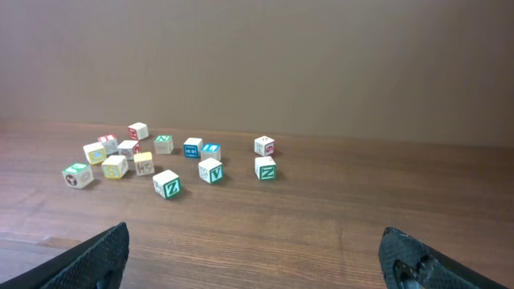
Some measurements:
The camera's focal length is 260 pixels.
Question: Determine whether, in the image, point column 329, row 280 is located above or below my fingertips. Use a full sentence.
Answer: Point column 329, row 280 appears below the fingertips in the image.

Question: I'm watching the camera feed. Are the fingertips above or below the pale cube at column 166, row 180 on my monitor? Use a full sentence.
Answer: The fingertips appear below the pale cube at column 166, row 180 in the frame.

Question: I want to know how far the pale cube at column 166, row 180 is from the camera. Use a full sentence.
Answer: The camera's distance to the pale cube at column 166, row 180 comes out to 405 mm.

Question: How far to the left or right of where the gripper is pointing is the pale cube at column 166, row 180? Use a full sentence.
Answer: Lining my fingers up with the pale cube at column 166, row 180 takes a sideways move of 138 mm to the left.

